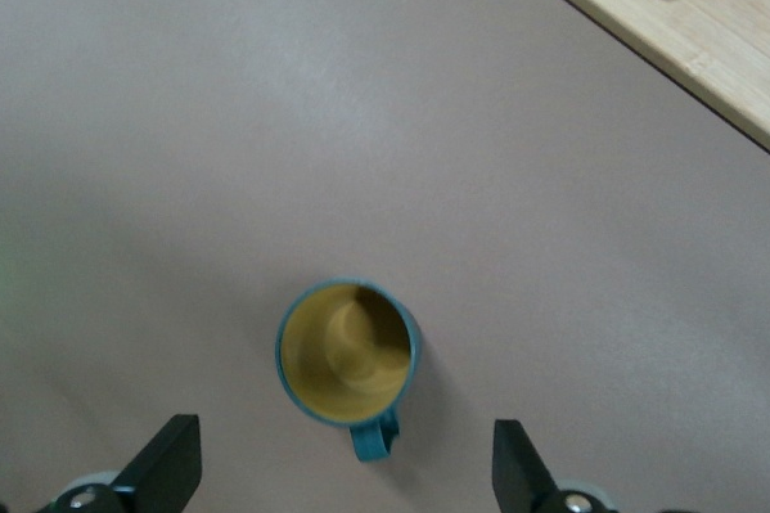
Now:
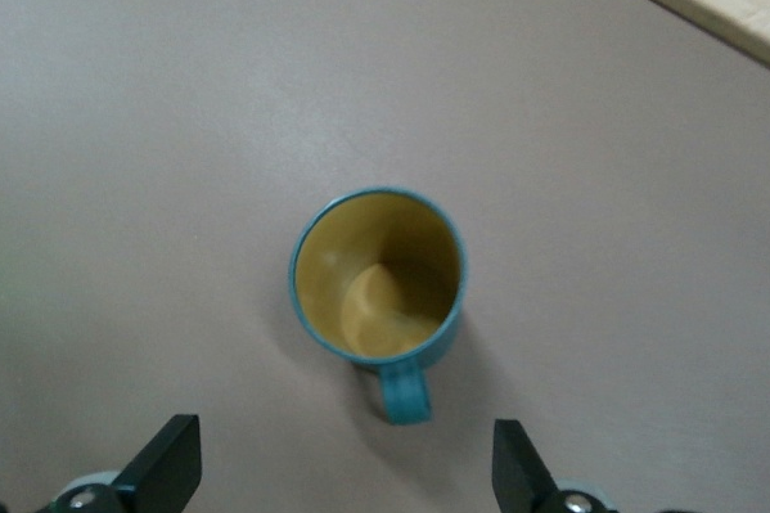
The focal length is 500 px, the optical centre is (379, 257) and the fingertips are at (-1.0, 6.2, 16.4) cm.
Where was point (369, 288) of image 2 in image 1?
[347, 322]
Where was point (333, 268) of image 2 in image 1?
[314, 321]
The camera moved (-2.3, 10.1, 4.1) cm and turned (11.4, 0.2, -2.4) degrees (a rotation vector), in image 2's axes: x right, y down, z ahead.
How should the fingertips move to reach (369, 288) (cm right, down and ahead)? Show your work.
Same point in image 1: (347, 322)
Lens distortion: small
Without the rotation = (347, 322) rotated by (-11.4, -0.2, 2.4) degrees = (339, 426)
Shift in y = 426 - 288 = 138 px
Pixels from centre = 426 - 257 = 169 px
Depth = (focal length × move down - pixels from centre × move ahead) / shift = (500 × 10.1 - 169 × 4.1) / 138 = (5050 - 692.9) / 138 = 4357.1 / 138 = 31.6 cm
Right of the camera = (x - centre x) × depth / focal length = (369 - 379) × 31.6 / 500 = -0.6 cm
Down from the camera = (y - centre y) × depth / focal length = (288 - 257) × 31.6 / 500 = 2.0 cm
From the fingertips = (right, down, depth) - fingertips = (-0.6, 2.0, 31.6) - (-1.0, 6.2, 16.4) = (0.4, -4.2, 15.2) cm
If I closed now, would that point be between the fingertips? no
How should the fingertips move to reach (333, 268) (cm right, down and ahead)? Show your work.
Same point in image 1: (314, 321)
Lens distortion: small
Without the rotation = (314, 321) rotated by (-11.4, -0.2, 2.4) degrees = (304, 423)
Shift in y = 423 - 268 = 155 px
Pixels from centre = 423 - 257 = 166 px
Depth = (focal length × move down - pixels from centre × move ahead) / shift = (500 × 10.1 - 166 × 4.1) / 155 = (5050 - 680.6) / 155 = 4369.4 / 155 = 28.2 cm
Right of the camera = (x - centre x) × depth / focal length = (333 - 379) × 28.2 / 500 = -2.6 cm
Down from the camera = (y - centre y) × depth / focal length = (268 - 257) × 28.2 / 500 = 0.6 cm
From the fingertips = (right, down, depth) - fingertips = (-2.6, 0.6, 28.2) - (-1.0, 6.2, 16.4) = (-1.6, -5.6, 11.8) cm
If I closed now, would that point be between the fingertips? no
